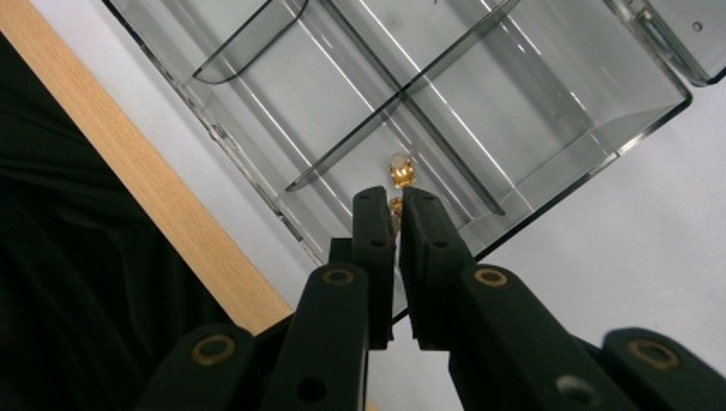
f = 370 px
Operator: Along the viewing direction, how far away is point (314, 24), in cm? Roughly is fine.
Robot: approx. 16 cm
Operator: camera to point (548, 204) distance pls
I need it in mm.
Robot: approx. 117 mm
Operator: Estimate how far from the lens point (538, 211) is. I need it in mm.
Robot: approx. 118 mm
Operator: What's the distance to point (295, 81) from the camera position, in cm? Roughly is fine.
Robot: approx. 16 cm
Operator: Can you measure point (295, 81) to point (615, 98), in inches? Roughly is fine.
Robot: approx. 5 in
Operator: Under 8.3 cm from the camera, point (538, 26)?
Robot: no
